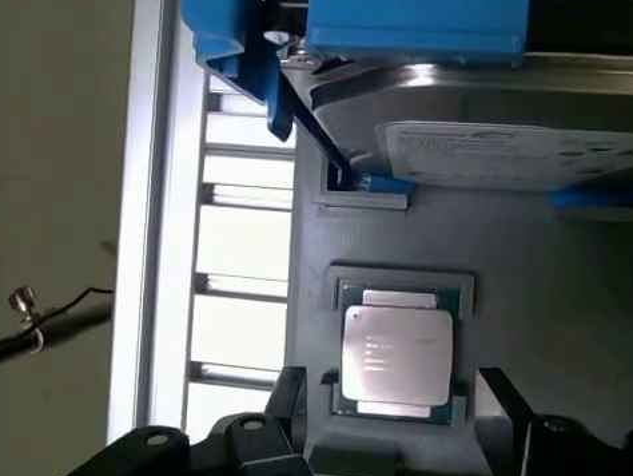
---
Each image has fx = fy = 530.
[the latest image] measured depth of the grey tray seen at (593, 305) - 20.2 cm
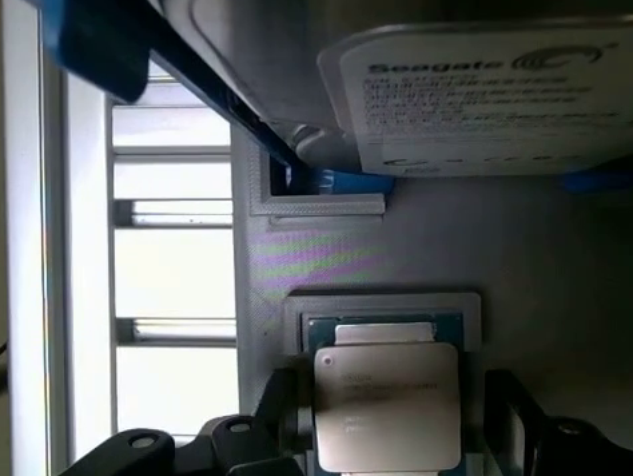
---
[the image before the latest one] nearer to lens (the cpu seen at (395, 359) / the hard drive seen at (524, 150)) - the hard drive
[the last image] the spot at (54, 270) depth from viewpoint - 18.3 cm
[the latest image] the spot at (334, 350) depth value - 15.3 cm
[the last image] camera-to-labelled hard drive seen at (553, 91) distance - 5.9 cm
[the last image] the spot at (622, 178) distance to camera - 14.1 cm
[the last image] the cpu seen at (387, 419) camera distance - 15.0 cm
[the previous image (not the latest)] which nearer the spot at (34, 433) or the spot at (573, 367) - the spot at (573, 367)
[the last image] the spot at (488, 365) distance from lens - 16.1 cm
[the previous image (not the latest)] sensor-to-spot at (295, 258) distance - 22.1 cm
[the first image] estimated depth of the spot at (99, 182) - 115.1 cm
